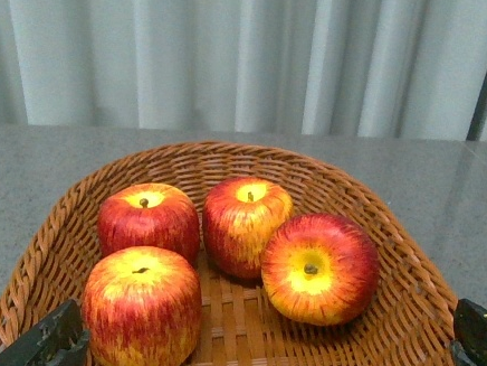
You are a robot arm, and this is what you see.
<question>Determine whether the wicker basket located at x=399, y=263 is positioned to the right of the gripper in the frame. Return JSON.</question>
<answer>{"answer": true}</answer>
<question>Robot, how far forward along the approach axis is the wicker basket located at x=399, y=263 from your fingertips? Measure in centimetres. Return JSON.</question>
<answer>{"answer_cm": 15.1}</answer>
